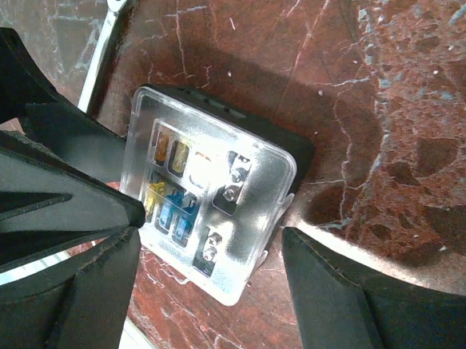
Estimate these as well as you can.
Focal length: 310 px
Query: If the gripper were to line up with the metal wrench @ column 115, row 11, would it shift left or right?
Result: left
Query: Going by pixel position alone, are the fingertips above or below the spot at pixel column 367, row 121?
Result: below
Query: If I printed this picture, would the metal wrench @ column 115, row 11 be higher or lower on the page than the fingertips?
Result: higher
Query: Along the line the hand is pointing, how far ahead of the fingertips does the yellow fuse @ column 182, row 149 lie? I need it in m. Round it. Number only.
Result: 0.03
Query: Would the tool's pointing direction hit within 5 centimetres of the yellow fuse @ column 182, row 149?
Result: yes
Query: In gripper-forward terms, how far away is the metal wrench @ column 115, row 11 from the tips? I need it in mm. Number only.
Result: 121
